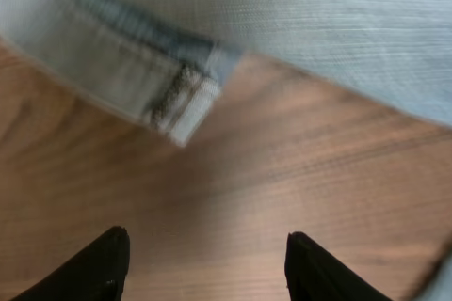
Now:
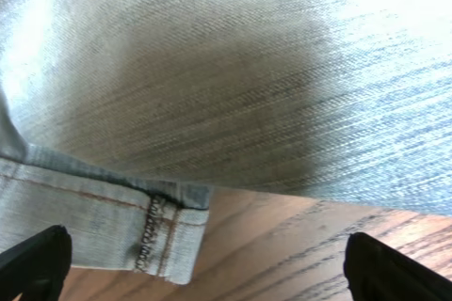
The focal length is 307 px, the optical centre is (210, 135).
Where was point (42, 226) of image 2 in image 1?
[85, 69]
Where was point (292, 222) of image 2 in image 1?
[275, 120]
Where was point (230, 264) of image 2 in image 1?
[219, 143]
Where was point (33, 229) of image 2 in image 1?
[77, 70]
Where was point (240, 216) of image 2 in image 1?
[240, 107]
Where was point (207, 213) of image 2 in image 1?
[216, 98]
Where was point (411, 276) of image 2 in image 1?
on the gripper
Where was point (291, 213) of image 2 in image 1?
[277, 112]
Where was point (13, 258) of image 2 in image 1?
on the gripper
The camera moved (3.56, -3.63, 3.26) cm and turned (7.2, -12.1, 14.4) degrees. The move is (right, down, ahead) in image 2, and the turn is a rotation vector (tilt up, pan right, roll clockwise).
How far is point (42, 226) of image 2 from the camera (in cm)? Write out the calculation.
Match in image 1: (85, 69)
Lens distortion: small
Corrected for the turn = (85, 69) rotated by (-7.2, 12.1, -14.4) degrees = (149, 134)
Shift in x = 149 - 42 = 107 px
Pixels from centre = 149 - 210 = -61 px
Depth = (focal length * move right - pixels from centre * move ahead) / shift = (307 * 3.56 - (-61) * 3.26) / 107 = (1092.92 - (-198.86)) / 107 = 1291.78 / 107 = 12.1 cm
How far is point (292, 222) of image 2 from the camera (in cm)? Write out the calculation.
Match in image 1: (275, 120)
Lens distortion: small
Corrected for the turn = (275, 120) rotated by (-7.2, 12.1, -14.4) degrees = (345, 133)
Shift in y = 133 - 222 = -89 px
Pixels from centre = 133 - 135 = -2 px
Depth = (focal length * move down - pixels from centre * move ahead) / shift = (307 * (-3.63) - (-2) * 3.26) / (-89) = (-1114.41 - (-6.52)) / (-89) = -1107.89 / (-89) = 12.4 cm
